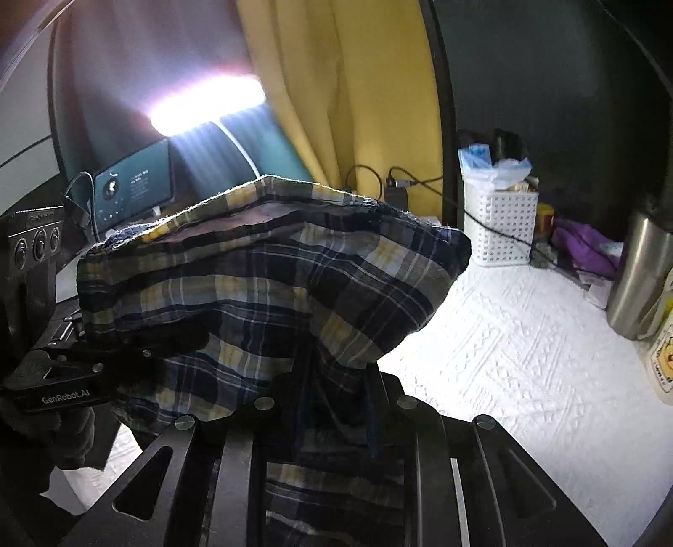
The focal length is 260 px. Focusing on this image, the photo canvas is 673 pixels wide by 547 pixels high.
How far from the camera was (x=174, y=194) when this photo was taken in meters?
0.42

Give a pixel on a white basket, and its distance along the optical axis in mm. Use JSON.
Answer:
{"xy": [498, 227], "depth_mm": 289}

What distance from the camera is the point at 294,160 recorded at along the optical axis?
0.35m

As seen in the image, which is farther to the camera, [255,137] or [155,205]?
[155,205]

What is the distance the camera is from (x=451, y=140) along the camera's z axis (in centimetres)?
31.4

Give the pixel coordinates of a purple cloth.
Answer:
(584, 248)

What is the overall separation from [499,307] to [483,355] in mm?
77

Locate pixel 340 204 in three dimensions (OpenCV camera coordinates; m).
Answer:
(0.003, -0.039, 0.117)

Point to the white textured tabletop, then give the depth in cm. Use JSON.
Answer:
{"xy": [525, 358], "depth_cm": 20.0}

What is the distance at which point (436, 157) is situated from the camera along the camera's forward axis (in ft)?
1.11

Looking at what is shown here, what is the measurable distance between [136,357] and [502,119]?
0.52m

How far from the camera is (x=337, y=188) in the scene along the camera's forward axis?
1.403 ft

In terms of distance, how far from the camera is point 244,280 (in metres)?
0.12

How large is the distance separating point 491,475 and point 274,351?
4.38 inches

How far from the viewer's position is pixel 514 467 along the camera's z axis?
0.04 metres

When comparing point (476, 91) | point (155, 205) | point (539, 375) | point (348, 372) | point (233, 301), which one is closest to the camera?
point (348, 372)

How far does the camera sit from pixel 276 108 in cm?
28.2

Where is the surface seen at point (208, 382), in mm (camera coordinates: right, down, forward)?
(-72, 54, 129)

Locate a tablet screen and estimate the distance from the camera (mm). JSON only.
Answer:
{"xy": [134, 185], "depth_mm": 401}

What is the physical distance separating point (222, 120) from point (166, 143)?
0.806 ft

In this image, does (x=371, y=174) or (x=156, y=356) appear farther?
(x=371, y=174)

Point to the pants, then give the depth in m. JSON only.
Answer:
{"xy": [274, 286], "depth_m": 0.126}
